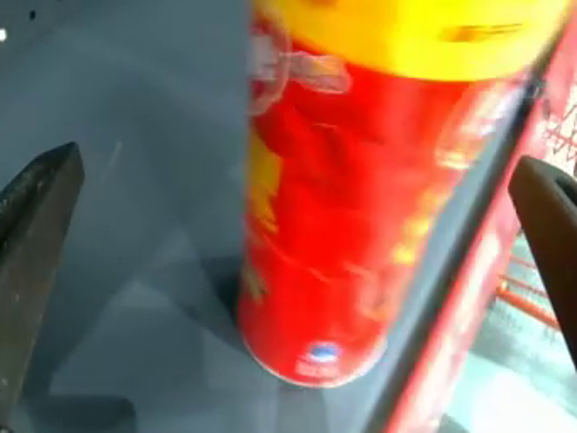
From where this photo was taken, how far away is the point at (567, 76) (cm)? Depth: 38.6 cm.
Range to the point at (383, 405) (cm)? Roughly 23.6 cm from the viewpoint.
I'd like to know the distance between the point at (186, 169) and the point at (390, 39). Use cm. It's about 21.2 cm.
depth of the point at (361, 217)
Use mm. It's about 139 mm away.
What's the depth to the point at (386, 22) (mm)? Roughly 96 mm from the viewpoint.
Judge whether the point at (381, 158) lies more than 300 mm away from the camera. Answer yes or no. No
